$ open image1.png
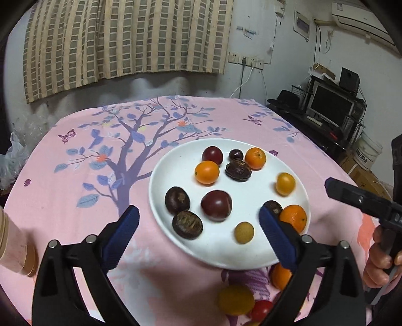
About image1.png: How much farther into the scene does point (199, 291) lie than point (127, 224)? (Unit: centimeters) 4.1 cm
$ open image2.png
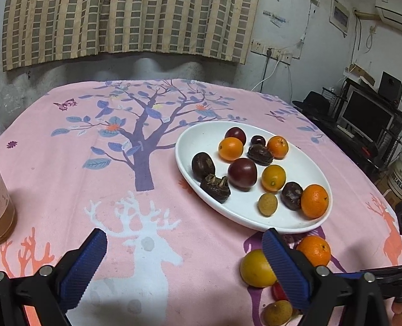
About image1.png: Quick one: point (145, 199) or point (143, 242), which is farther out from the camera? Point (145, 199)
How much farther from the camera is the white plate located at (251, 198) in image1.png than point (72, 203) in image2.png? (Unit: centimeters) 5.5 cm
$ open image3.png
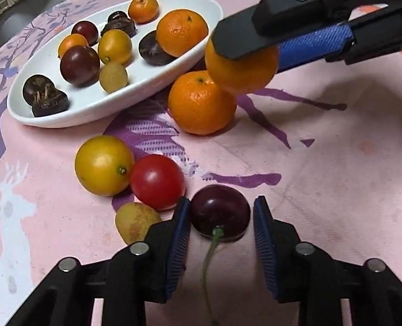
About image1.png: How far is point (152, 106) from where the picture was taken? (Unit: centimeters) 50.5 cm
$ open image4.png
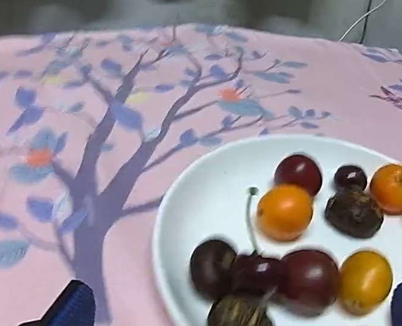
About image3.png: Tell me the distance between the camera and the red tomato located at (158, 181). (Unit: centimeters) 12.3 cm
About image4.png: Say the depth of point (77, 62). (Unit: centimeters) 48.5 cm
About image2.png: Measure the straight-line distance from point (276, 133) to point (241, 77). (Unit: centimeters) 84.6 cm
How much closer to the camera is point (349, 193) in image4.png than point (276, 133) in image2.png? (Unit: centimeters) 19.5 cm
